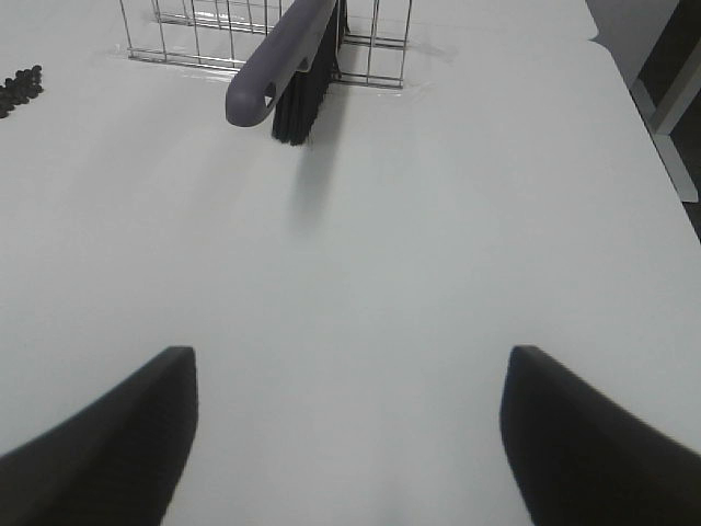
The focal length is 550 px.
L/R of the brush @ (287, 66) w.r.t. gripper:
left
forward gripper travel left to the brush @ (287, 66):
0.22 metres
